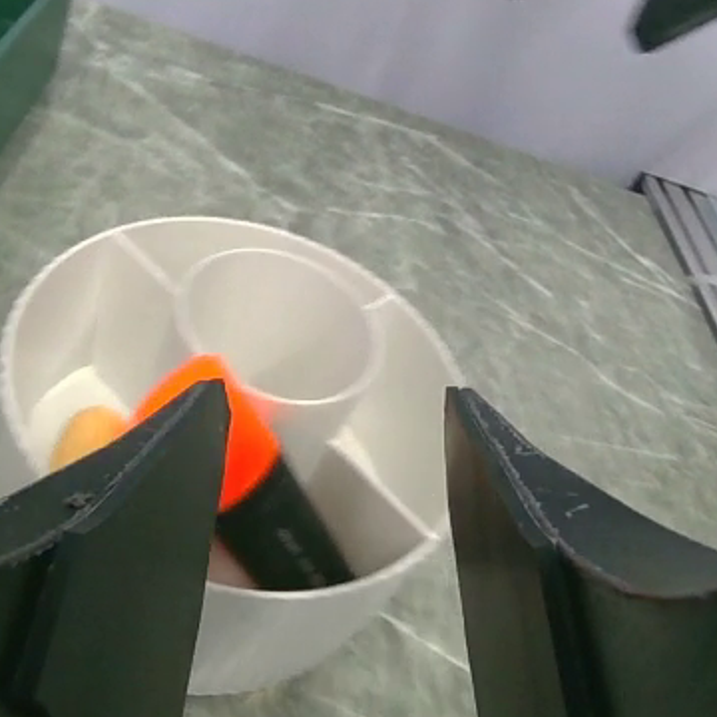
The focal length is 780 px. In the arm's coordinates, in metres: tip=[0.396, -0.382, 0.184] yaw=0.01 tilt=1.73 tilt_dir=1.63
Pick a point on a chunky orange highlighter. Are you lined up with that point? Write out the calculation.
Chunky orange highlighter: at (273, 532)
Spot straight below the gripper: (246, 591)
Error right in the picture ~ 0.004 m
Error up in the picture ~ 0.017 m
Picture right, in the arm's axes = (cos(yaw), sin(yaw)) = (cos(0.01), sin(0.01)) = (1.000, 0.010)
Picture up, in the arm's axes = (-sin(yaw), cos(yaw)) = (-0.010, 1.000)
Move = error right * picture right + error up * picture up = 0.004 * (1.000, 0.010) + 0.017 * (-0.010, 1.000) = (0.004, 0.017) m
Goal = tip + move = (0.396, -0.382) + (0.004, 0.017) = (0.400, -0.365) m
Distance to move = sqrt(0.004**2 + 0.017**2) = 0.017 m
Lined up (within 0.02 m)? 0.017 < 0.02, so yes
